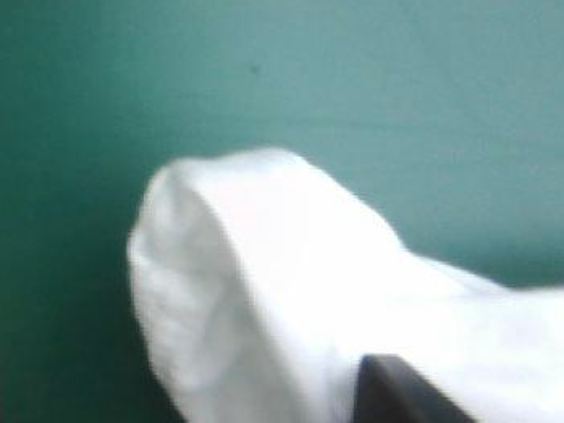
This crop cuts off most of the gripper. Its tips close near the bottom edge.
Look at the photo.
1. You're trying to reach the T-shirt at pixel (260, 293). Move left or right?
Right.
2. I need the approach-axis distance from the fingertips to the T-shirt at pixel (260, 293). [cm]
Around 1.4 cm.
